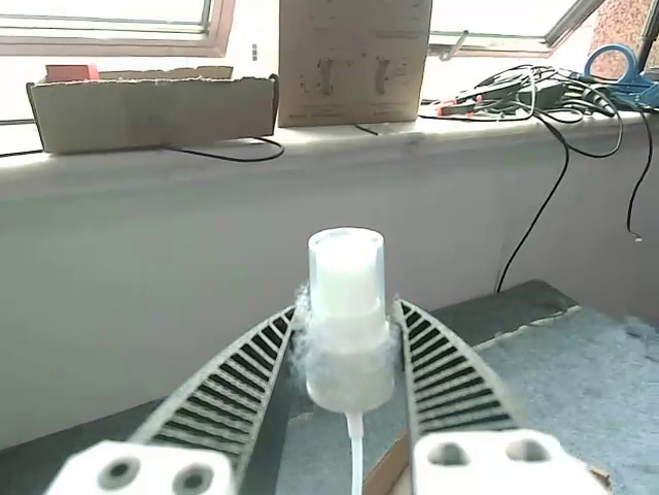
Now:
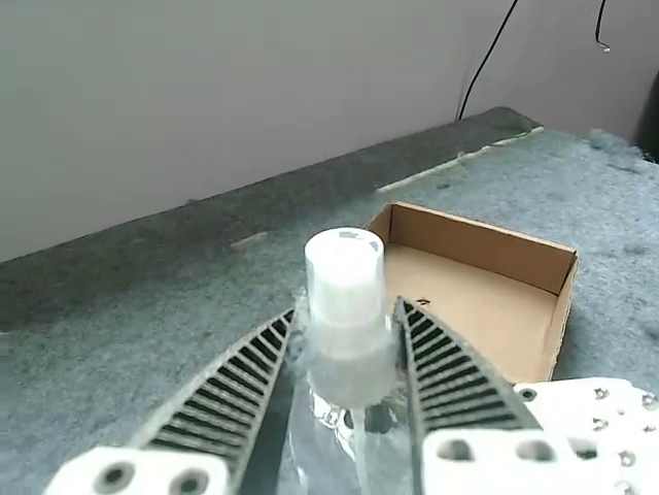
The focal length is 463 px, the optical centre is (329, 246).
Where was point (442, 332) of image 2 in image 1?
on the gripper
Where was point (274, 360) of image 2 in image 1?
on the gripper
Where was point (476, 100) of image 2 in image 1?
[513, 276]
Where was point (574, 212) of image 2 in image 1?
[610, 414]
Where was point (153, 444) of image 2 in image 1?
on the gripper
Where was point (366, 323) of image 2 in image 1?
moved
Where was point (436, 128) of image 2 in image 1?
[475, 302]
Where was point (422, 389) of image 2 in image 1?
on the gripper
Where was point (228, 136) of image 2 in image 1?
hidden
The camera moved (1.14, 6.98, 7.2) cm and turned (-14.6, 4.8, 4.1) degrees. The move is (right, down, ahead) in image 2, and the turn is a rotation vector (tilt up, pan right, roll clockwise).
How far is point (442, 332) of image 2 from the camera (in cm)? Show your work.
In image 1: it moves with the camera, so can't triangulate
Depth by eye ≈ 11.5 cm
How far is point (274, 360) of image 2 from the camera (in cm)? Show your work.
In image 1: it moves with the camera, so can't triangulate
Depth by eye ≈ 11.1 cm
